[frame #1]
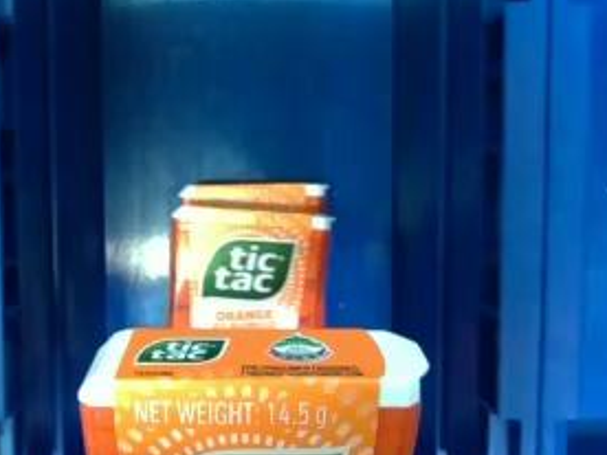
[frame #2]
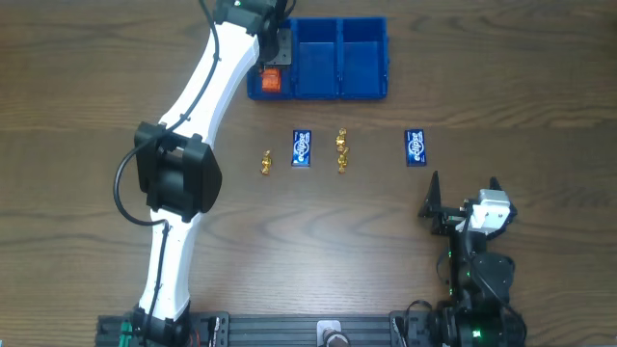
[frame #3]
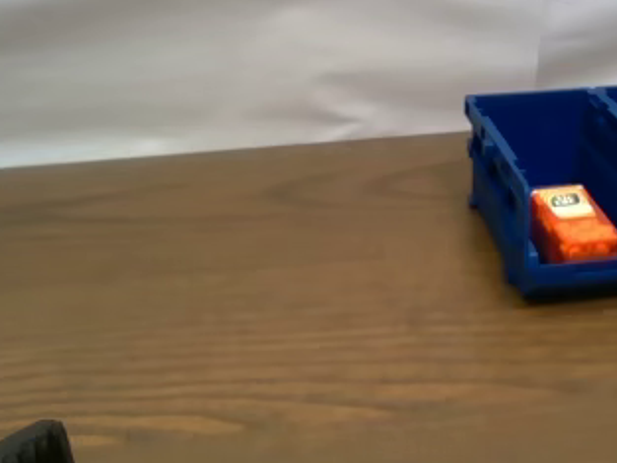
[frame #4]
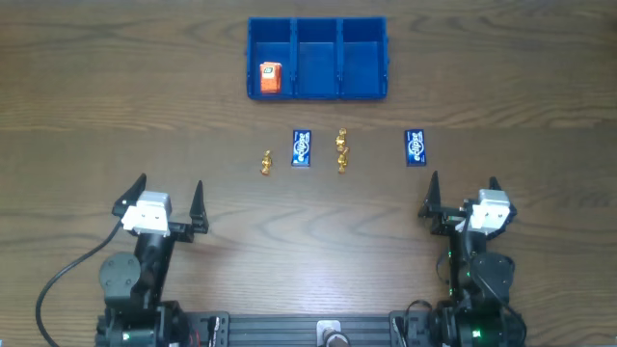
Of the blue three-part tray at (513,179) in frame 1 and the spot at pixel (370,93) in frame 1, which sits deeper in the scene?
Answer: the spot at pixel (370,93) in frame 1
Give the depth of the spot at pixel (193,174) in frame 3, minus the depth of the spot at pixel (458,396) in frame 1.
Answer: 17.5 inches
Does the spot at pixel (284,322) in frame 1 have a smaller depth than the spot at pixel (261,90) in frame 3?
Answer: yes
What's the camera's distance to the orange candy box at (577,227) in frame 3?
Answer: ~14.7 inches
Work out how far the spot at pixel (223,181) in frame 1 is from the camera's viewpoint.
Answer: ~7.7 inches
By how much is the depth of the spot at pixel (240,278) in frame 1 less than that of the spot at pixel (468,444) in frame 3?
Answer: 5.6 inches
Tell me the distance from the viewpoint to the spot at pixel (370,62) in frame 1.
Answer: ~7.8 inches
